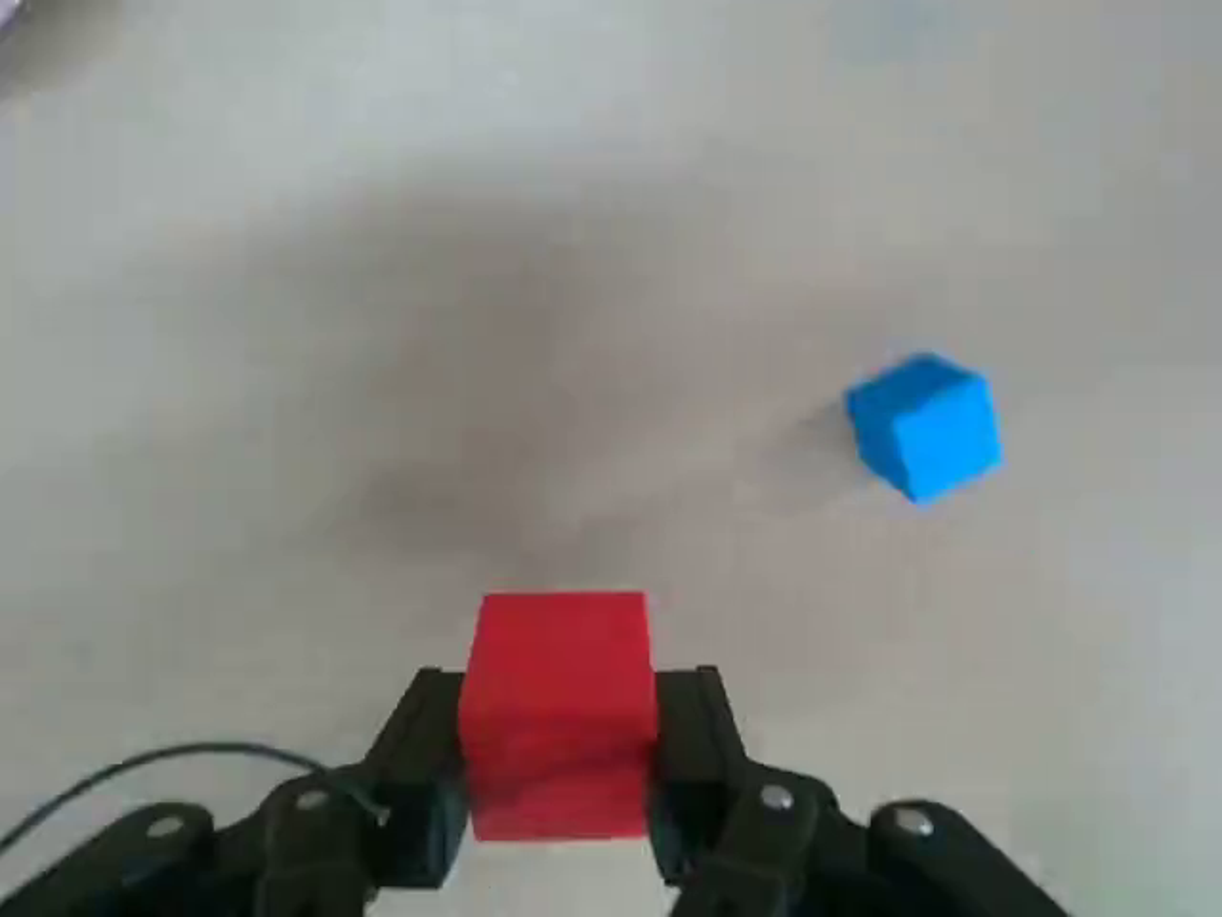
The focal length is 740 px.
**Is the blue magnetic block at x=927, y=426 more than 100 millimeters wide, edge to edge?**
no

